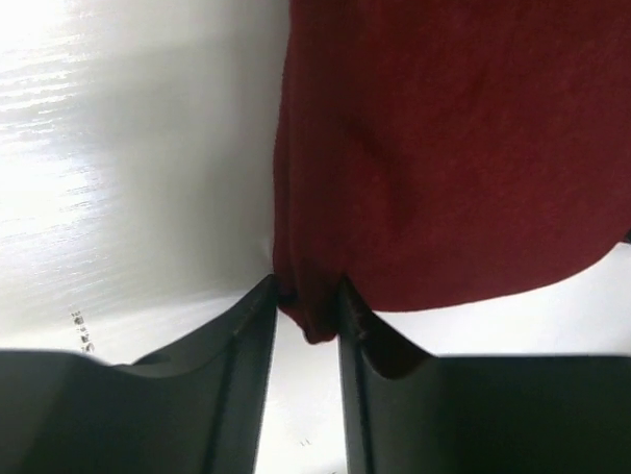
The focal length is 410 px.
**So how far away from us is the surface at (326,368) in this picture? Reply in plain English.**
The surface at (326,368) appears at a camera distance of 199mm.

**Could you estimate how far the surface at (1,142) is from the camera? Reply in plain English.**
The z-distance from the camera to the surface at (1,142) is 93mm.

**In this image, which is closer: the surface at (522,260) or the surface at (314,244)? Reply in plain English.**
The nearer to the camera, of the surface at (522,260) and the surface at (314,244), is the surface at (314,244).

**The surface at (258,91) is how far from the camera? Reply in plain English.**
The z-distance from the camera to the surface at (258,91) is 106mm.

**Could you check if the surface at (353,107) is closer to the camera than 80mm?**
No.

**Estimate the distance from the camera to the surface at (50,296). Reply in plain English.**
The image puts the surface at (50,296) at a depth of 122mm.

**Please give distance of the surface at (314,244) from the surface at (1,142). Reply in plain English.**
The surface at (1,142) lies at a distance from the surface at (314,244) of about 86mm.

